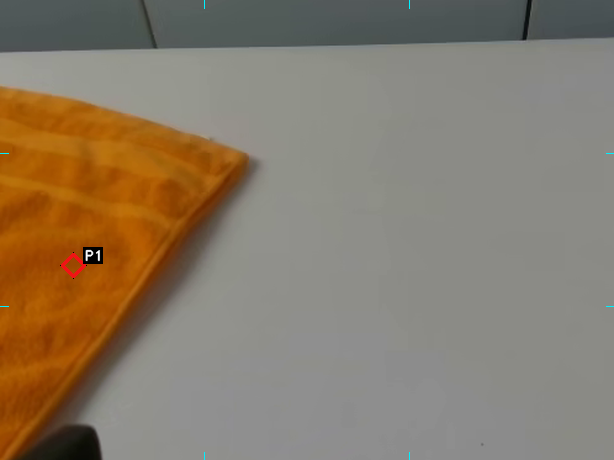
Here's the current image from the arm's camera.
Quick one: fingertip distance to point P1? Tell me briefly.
About 40.1 cm from point P1.
